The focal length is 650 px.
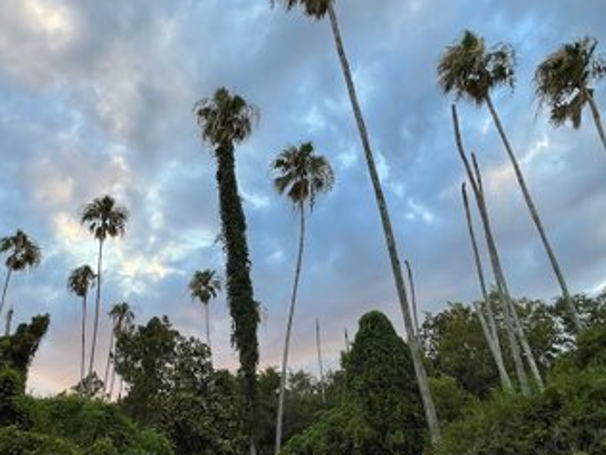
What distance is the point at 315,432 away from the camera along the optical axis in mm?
26867

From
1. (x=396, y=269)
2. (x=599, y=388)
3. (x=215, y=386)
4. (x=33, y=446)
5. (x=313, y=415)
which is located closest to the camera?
(x=33, y=446)

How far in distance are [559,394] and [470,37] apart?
1522cm

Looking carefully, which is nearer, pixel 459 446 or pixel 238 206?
pixel 459 446

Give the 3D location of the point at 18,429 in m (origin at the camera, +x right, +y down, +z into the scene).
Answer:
(-5.94, 4.22, 13.12)

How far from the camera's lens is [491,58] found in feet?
85.8

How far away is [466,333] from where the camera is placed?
1775 inches

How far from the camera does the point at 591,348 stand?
2126cm

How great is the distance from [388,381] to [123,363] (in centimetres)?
2750

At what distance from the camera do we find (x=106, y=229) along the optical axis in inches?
1855

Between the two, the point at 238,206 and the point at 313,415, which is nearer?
the point at 238,206

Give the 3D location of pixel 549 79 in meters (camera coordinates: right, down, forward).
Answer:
(9.44, -5.83, 27.18)

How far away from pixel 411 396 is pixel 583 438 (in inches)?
464

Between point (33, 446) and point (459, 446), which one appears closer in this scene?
point (33, 446)

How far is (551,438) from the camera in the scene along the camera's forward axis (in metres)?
13.9

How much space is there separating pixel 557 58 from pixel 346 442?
54.6 ft

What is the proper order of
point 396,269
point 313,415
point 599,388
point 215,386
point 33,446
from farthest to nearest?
point 313,415 > point 215,386 > point 396,269 > point 599,388 > point 33,446

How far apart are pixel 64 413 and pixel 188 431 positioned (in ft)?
33.4

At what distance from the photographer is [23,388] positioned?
51.3 feet

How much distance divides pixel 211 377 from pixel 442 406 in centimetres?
1110

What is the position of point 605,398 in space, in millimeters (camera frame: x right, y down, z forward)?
(5959, 3404, 14582)

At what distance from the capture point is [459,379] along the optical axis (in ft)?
145

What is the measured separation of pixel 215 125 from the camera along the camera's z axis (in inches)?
1368
